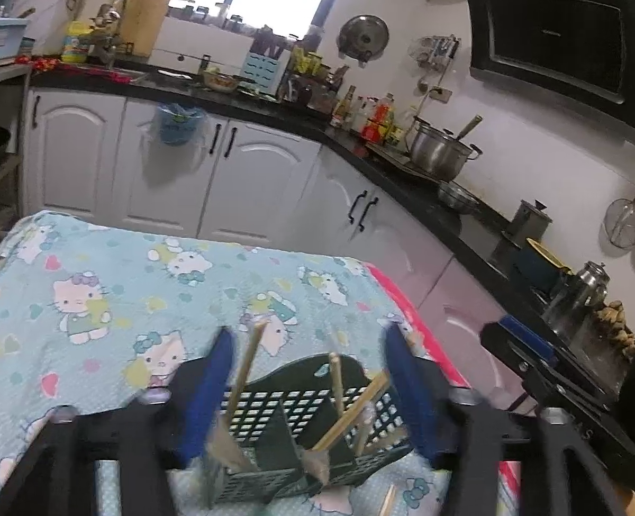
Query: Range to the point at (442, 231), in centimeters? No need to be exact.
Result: 75
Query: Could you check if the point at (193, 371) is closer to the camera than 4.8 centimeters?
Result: Nope.
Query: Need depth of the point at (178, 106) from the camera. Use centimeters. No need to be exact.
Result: 101
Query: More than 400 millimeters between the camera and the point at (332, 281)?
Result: Yep.
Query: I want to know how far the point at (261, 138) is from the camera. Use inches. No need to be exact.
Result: 48
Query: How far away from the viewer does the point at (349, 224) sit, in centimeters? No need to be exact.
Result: 113
